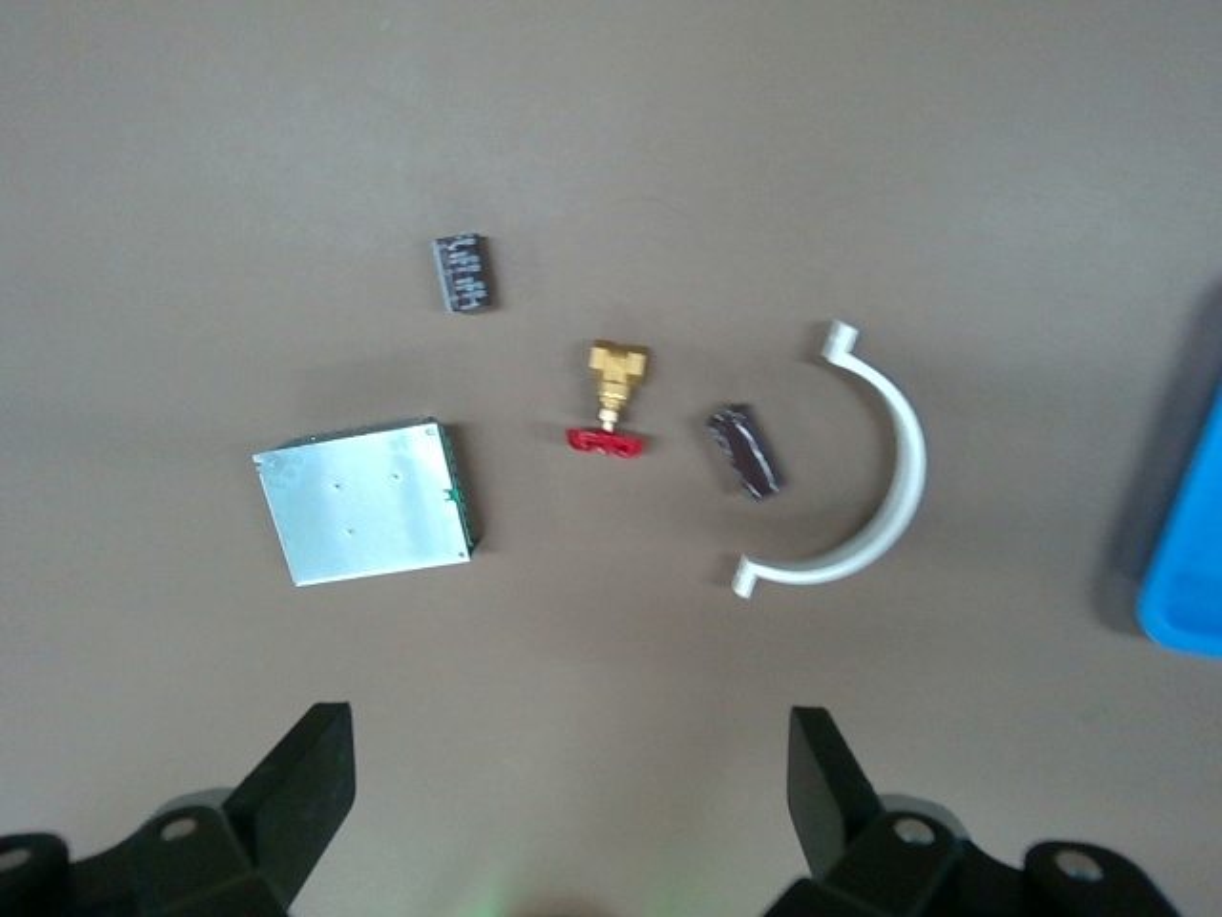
The real-world width of the grey metal box at x=367, y=501 is close to 0.131 meters.
The grey metal box at x=367, y=501 is at a depth of 0.500 meters.
